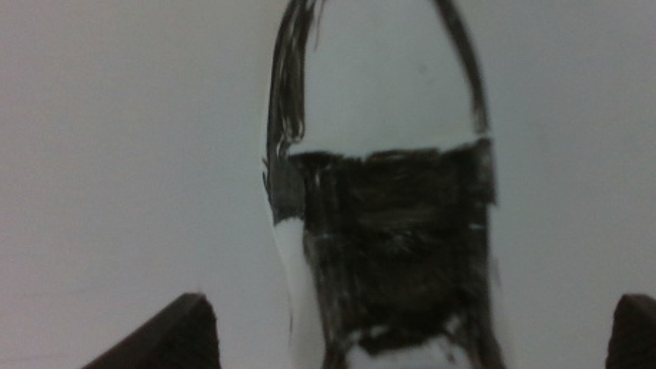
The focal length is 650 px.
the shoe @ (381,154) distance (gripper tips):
0.036 meters
